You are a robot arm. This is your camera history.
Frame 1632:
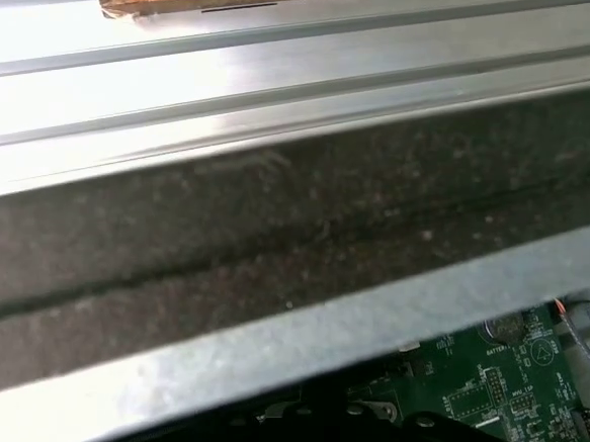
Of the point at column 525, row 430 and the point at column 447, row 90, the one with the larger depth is the point at column 447, row 90.
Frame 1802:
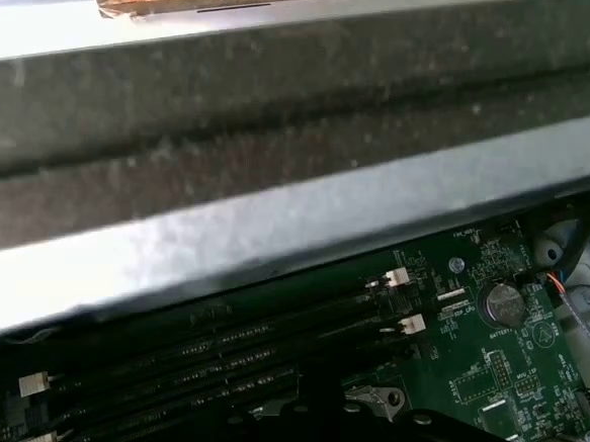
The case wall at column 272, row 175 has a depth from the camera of 3.1 centimetres.
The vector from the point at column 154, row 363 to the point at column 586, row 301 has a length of 23.2 centimetres.
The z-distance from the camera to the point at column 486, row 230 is 20.5 centimetres.
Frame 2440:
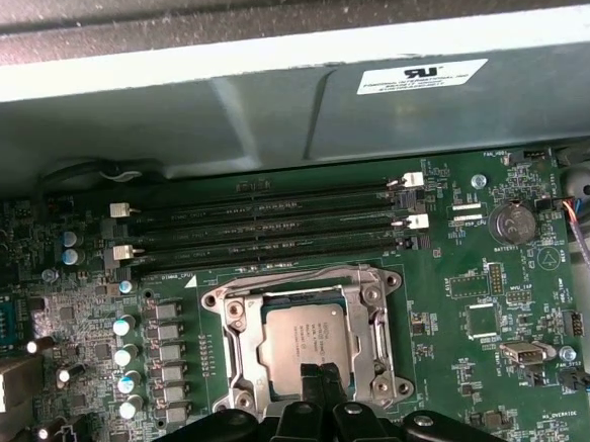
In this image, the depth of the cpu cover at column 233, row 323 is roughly 20.2 centimetres.
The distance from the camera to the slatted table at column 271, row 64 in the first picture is 22.8 centimetres.
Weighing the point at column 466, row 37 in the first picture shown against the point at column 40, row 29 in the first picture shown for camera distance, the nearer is the point at column 40, row 29 in the first picture shown.
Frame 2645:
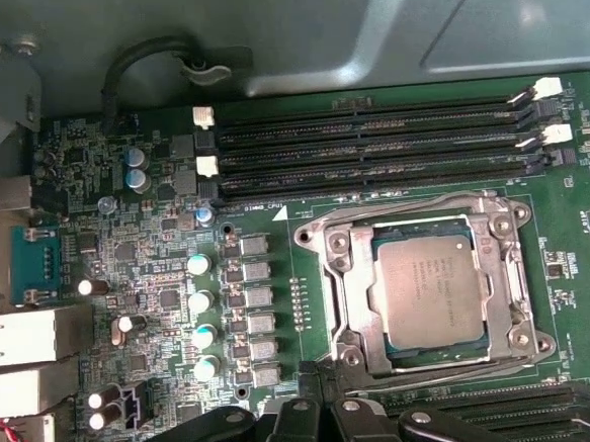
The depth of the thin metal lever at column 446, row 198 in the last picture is 17.1 centimetres.
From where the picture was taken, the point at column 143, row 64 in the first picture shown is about 21.5 centimetres away.
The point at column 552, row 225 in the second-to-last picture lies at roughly 21.2 centimetres from the camera.
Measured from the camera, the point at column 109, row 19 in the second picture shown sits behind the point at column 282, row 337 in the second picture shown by 4.7 centimetres.
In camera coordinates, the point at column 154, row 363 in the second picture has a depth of 15.9 centimetres.
